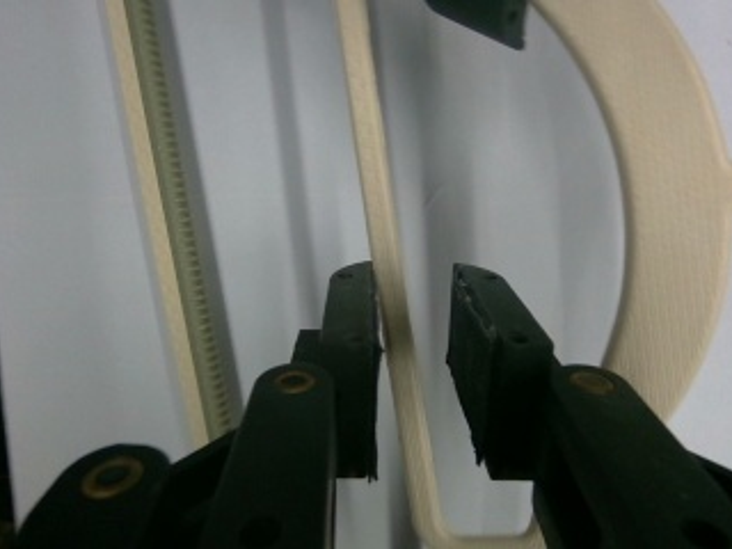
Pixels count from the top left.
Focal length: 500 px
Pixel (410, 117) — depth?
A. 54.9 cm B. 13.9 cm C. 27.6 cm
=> B.
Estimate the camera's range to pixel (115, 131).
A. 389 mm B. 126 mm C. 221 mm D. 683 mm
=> B.
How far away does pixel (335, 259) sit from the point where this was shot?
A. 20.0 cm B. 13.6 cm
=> B.
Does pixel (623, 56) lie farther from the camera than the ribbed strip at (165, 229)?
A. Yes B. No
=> B.
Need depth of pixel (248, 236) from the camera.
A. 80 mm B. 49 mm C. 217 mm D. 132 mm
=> D.
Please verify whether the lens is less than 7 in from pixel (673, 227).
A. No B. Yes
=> B.
